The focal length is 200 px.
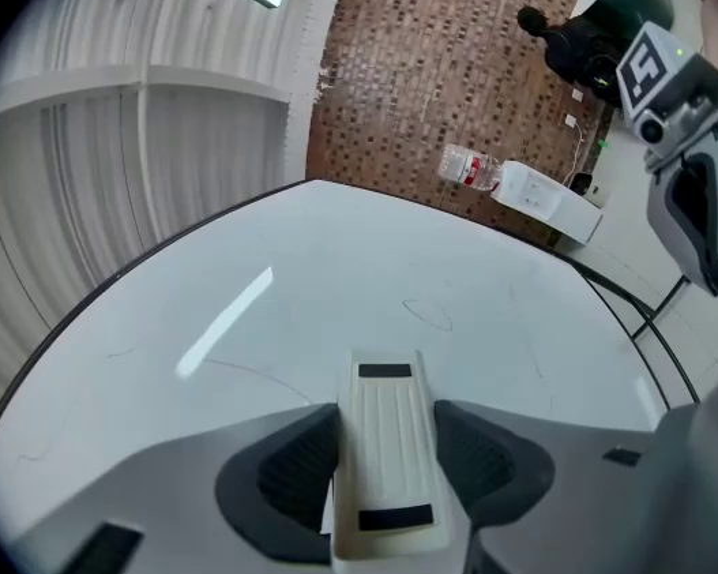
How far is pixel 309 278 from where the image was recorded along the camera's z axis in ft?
0.777

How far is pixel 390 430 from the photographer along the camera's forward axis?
0.086 meters

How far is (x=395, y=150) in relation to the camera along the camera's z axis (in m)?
1.635

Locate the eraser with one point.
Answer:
(384, 456)

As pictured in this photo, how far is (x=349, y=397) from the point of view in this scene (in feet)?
0.320

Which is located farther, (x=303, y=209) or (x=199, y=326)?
(x=303, y=209)

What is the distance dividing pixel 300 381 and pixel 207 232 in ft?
0.968

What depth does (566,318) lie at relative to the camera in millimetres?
238

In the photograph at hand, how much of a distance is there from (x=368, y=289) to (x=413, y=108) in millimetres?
1970

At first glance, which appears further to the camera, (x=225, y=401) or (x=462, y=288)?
(x=462, y=288)

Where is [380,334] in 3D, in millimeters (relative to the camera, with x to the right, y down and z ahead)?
(20, 44, 185)

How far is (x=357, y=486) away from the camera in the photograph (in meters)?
0.069

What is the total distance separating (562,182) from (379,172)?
1702 mm

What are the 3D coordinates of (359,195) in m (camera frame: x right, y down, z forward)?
(-0.003, -0.242, 0.523)

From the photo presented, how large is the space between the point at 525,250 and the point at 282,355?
573 mm

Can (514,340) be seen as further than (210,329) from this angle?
Yes

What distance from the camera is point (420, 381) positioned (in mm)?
100

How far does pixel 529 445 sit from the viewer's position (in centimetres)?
4.2
